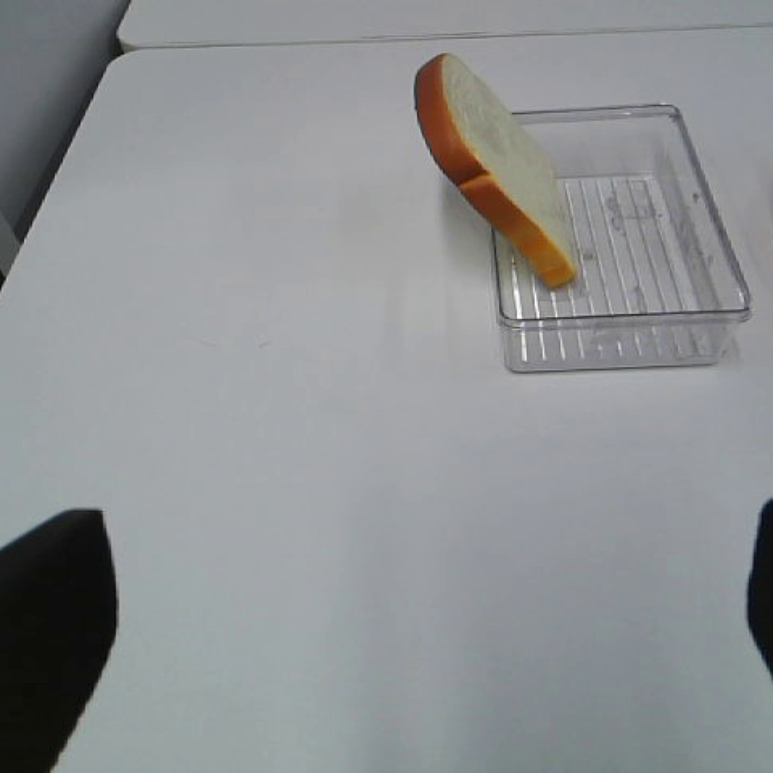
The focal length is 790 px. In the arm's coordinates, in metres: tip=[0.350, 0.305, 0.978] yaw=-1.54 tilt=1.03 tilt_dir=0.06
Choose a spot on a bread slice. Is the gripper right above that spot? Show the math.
Bread slice: pixel (475, 137)
Where the gripper would land: below the picture
Gap right in the picture ~ 0.020 m
Gap up in the picture ~ 0.312 m
Picture right, in the arm's axes = (cos(yaw), sin(yaw)) = (cos(-1.54), sin(-1.54)) = (0.031, -1.000)
Picture up, in the arm's axes = (-sin(yaw), cos(yaw)) = (1.000, 0.031)
Move = gap right * picture right + gap up * picture up = 0.020 * (0.031, -1.000) + 0.312 * (1.000, 0.031) = (0.313, -0.010) m
New position = tip + move = (0.350, 0.305) + (0.313, -0.010) = (0.663, 0.295) m
Distance to move = sqrt(0.313**2 + (-0.010)**2) = 0.313 m
Lined up (within 0.02 m)? 0.313 >= 0.02, so no
